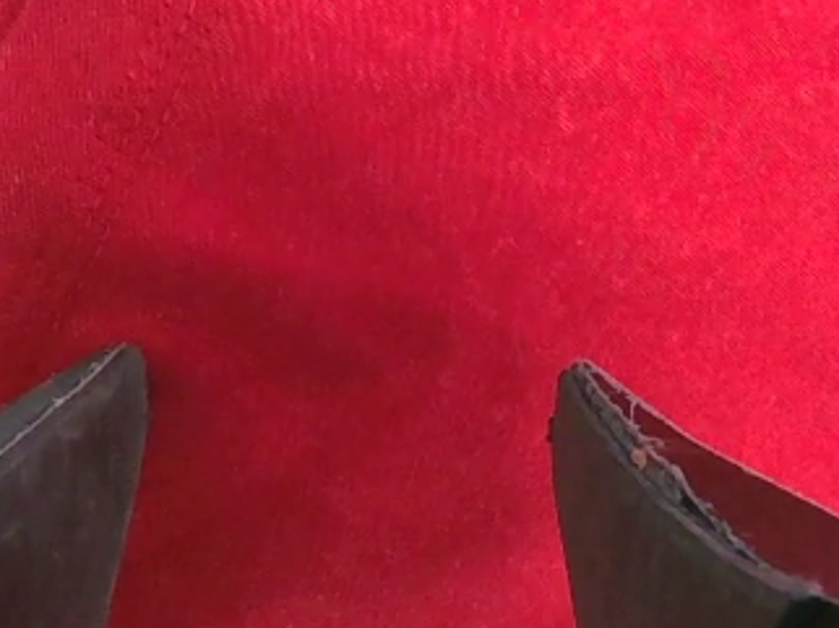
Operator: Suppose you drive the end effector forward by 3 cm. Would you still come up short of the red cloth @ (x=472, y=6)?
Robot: yes
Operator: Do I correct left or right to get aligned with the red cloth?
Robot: right
